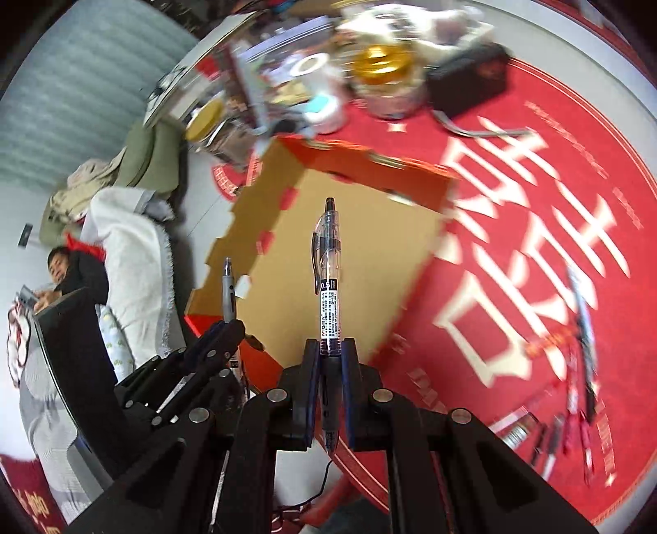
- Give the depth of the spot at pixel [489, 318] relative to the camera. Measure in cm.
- 23.2 cm
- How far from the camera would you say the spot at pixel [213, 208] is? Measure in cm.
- 118.6 cm
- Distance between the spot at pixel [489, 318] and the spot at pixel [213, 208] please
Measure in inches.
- 51.3 in
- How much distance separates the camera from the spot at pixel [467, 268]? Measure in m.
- 0.251 m
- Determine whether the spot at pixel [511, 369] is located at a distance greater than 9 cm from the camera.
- yes
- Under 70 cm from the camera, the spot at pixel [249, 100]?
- yes
